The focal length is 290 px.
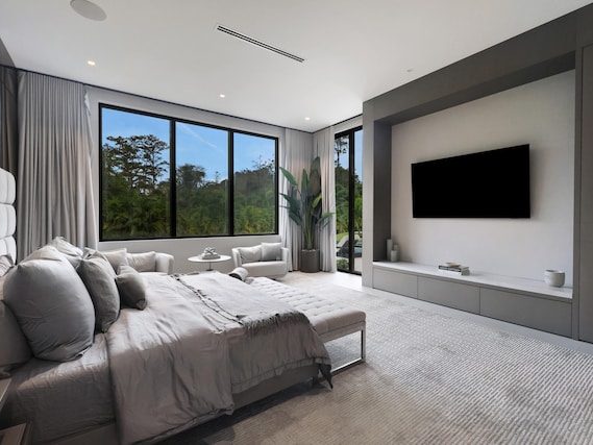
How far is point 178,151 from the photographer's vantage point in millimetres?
5113

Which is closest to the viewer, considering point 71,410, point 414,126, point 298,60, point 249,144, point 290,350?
point 71,410

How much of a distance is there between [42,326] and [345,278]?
183 inches

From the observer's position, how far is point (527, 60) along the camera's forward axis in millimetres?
2930

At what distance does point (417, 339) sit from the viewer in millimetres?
2768

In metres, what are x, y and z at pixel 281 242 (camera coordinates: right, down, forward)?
(-0.31, 0.43, 6.27)

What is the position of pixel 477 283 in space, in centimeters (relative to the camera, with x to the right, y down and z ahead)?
(209, 71, 331)

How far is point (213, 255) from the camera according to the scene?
442 centimetres

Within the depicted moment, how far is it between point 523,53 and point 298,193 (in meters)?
4.30

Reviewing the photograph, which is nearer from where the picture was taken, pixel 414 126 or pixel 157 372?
pixel 157 372

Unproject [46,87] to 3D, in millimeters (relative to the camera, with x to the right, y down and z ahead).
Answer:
(-3328, -1804, 3897)

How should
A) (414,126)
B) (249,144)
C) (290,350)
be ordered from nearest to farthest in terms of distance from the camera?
1. (290,350)
2. (414,126)
3. (249,144)

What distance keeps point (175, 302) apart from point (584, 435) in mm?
2553

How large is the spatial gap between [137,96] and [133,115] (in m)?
0.30

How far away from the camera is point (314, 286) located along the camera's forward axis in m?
4.83

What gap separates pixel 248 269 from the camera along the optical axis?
493 centimetres

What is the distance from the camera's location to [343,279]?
5.34 metres

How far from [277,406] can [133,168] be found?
14.2 feet

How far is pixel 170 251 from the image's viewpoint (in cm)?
493

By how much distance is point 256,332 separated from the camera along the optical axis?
1763mm

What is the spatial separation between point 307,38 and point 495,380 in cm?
351

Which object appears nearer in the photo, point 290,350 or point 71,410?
point 71,410
